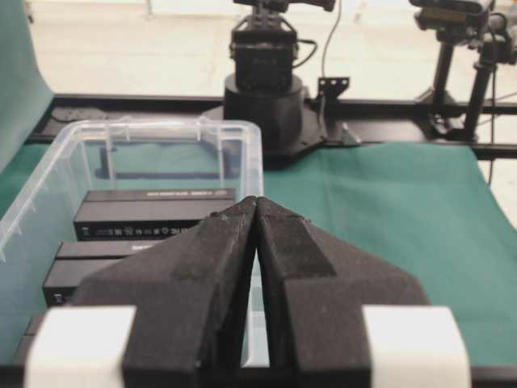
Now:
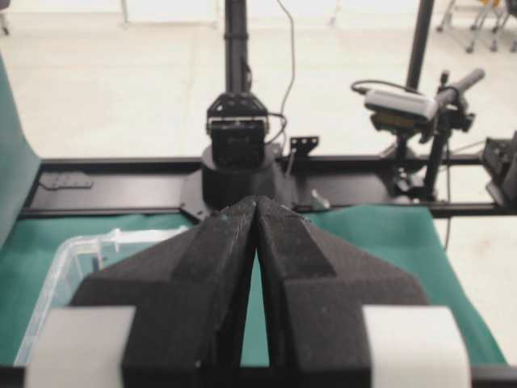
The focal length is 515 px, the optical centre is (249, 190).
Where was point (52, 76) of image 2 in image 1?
[74, 60]
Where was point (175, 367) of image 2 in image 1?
on the gripper
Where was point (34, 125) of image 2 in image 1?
hidden
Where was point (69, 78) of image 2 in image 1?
[91, 62]
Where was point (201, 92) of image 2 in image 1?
[223, 78]
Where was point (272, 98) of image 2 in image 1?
hidden
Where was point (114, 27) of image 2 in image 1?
[138, 19]
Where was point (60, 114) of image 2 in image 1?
hidden
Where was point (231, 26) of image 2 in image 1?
out of view
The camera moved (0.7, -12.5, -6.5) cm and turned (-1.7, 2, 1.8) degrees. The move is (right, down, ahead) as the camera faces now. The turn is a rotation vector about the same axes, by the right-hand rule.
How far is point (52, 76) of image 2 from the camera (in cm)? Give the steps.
Same point in image 1: (74, 60)
Lens distortion: small
Corrected for the turn = (74, 60) rotated by (1.7, -2, -1.8) degrees = (48, 48)
Disparity in y = 48 − 76 = -28 px
Pixels from centre = 48 − 190 = -142 px
Depth = (focal length × move down − pixels from centre × move ahead) ÷ disparity = (515 × (-12.5) − (-142) × (-6.5)) ÷ (-28) = (-6437.5 − 923) ÷ (-28) = -7360.5 ÷ (-28) = 262.9 cm
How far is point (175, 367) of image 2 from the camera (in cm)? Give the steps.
Same point in image 1: it moves with the camera, so can't triangulate
Depth by eye ≈ 6.9 cm
